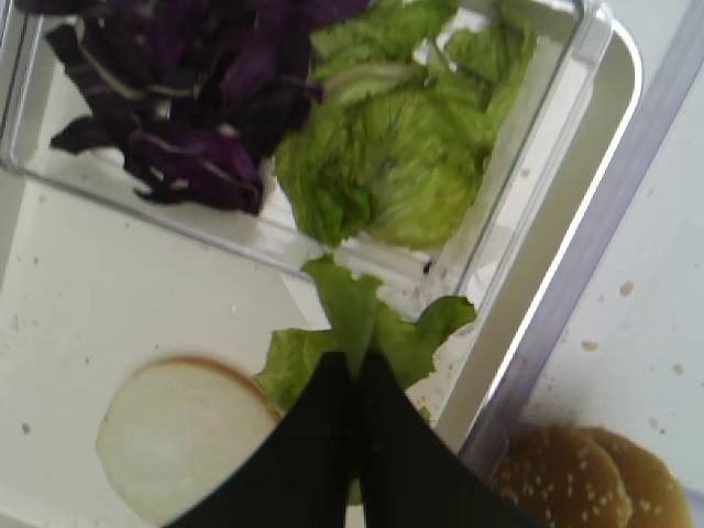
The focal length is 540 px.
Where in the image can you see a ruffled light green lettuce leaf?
(347, 319)

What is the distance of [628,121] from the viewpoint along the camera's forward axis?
21.5 centimetres

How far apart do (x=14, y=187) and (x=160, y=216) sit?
0.073 metres

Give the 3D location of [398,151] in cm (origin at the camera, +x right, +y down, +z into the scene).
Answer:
(1.9, -4.1, 22.8)

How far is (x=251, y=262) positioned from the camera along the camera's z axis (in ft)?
0.867

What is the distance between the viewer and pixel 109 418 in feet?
0.900

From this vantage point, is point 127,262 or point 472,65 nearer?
point 472,65

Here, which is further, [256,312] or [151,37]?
[256,312]

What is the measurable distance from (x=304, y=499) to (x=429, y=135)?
0.181 m

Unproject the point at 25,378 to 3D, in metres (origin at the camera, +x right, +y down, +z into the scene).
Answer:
(-0.176, 0.071, 0.290)

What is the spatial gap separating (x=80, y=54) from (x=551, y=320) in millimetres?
235

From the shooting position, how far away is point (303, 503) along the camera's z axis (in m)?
0.066

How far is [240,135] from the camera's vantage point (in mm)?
227

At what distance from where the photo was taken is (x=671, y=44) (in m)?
0.226

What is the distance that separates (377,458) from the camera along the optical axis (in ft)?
0.255

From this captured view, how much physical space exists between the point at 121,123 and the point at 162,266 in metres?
0.075

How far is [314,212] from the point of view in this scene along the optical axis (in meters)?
0.225
